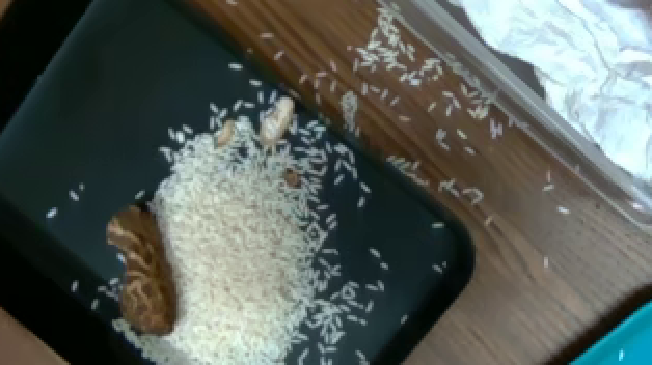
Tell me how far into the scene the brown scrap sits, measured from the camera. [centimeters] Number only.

36.3

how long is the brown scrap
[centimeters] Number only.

7.0

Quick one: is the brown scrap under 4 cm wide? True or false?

true

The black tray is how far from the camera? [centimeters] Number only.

38.3

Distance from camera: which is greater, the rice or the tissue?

rice

